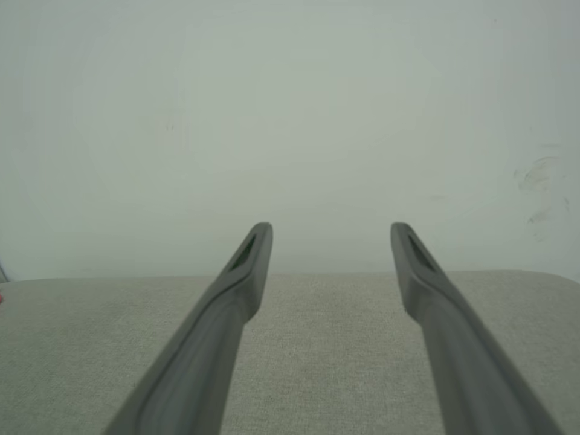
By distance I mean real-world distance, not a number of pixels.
Between the spot at pixel (479, 142) and the spot at pixel (373, 208), how far is it? Round it.
Answer: Around 10 inches
Depth estimate for the spot at pixel (565, 41), please. Round it.
Answer: Around 17 inches
For this image, determine the depth of the spot at pixel (479, 142). Round it.
Answer: Around 21 inches
Compute the norm of the vector from the spot at pixel (565, 41) to the spot at pixel (285, 141). Round it.
Answer: Around 21 inches
What's the distance from my viewpoint to the spot at pixel (285, 141)? Round it.
Answer: Around 24 inches
How much distance lies between the spot at pixel (350, 338) and the spot at pixel (28, 348), point to point? Round it.
Answer: Around 16 inches
How far into the scene is the spot at pixel (350, 338), counting from the camera? Round it.
Answer: Around 13 inches
When you look at this photo, can you tell me which of the two, the spot at pixel (373, 208) or the spot at pixel (26, 359), is positioned farther away from the camera that took it?
Answer: The spot at pixel (373, 208)
